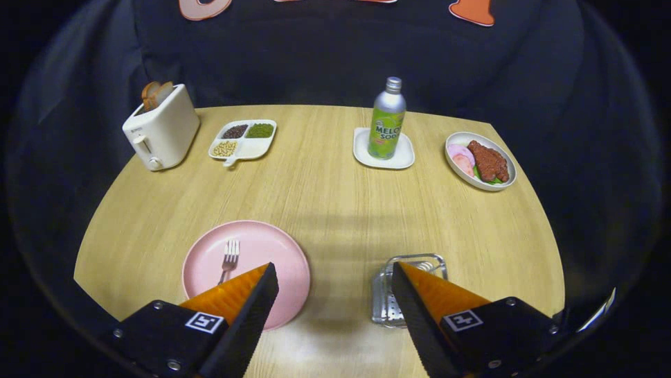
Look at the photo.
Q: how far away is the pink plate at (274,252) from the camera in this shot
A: The depth of the pink plate at (274,252) is 33.0 cm.
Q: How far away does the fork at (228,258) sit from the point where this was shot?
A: The fork at (228,258) has a depth from the camera of 31.7 cm.
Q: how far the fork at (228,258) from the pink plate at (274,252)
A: Straight-line distance, the fork at (228,258) to the pink plate at (274,252): 7.7 cm.
